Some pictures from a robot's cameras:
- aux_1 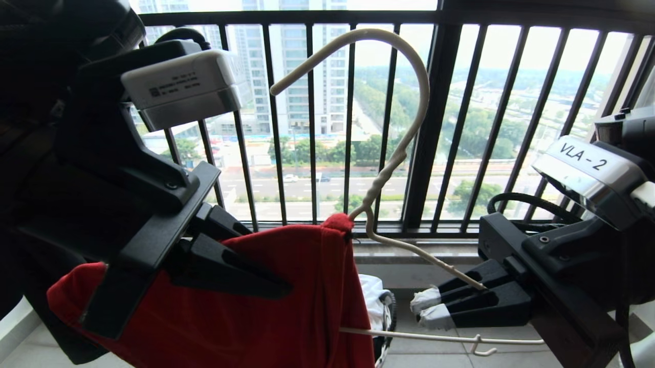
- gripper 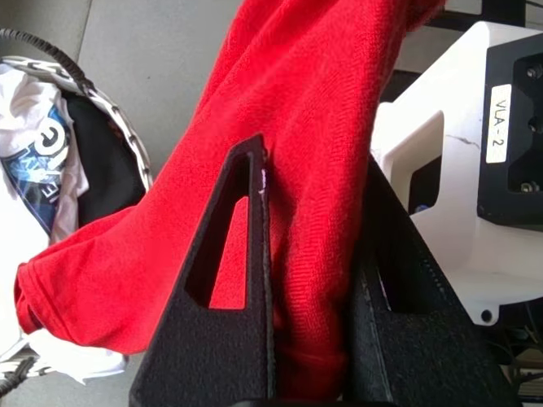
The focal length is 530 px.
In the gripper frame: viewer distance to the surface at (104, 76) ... 0.997 m
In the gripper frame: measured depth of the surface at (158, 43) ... 1.014 m
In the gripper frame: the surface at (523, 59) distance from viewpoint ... 0.265 m
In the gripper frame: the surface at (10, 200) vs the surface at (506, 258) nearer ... the surface at (506, 258)
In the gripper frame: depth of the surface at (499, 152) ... 0.262 m
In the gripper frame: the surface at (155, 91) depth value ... 0.997 m
